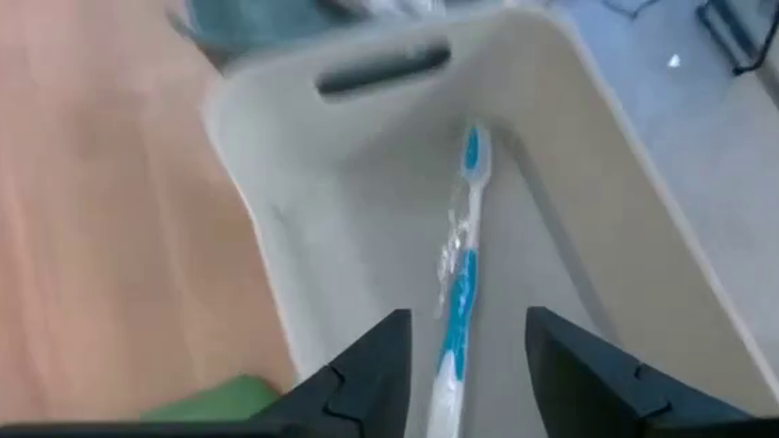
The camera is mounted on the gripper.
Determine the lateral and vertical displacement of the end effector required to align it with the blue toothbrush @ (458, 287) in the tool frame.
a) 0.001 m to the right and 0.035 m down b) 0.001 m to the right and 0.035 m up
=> a) 0.001 m to the right and 0.035 m down
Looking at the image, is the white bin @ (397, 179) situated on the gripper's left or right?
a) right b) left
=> b) left
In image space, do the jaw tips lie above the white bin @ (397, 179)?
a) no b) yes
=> a) no
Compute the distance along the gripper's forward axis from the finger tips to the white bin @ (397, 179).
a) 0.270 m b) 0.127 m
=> b) 0.127 m
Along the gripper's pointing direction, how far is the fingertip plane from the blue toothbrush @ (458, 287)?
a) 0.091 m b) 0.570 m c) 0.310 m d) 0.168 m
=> a) 0.091 m
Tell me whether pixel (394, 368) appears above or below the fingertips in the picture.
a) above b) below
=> b) below
